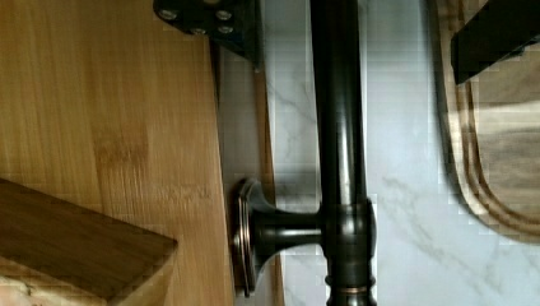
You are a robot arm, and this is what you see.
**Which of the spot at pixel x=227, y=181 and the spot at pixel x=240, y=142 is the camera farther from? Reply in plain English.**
The spot at pixel x=240, y=142 is further away.

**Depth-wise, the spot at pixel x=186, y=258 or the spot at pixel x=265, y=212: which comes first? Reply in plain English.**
The spot at pixel x=186, y=258.

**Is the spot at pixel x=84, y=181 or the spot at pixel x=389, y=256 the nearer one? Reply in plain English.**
the spot at pixel x=84, y=181

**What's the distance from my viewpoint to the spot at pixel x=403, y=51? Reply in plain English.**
The spot at pixel x=403, y=51 sits about 25.0 centimetres away.

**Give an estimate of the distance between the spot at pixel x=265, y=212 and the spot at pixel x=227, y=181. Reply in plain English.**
4.0 centimetres or so.

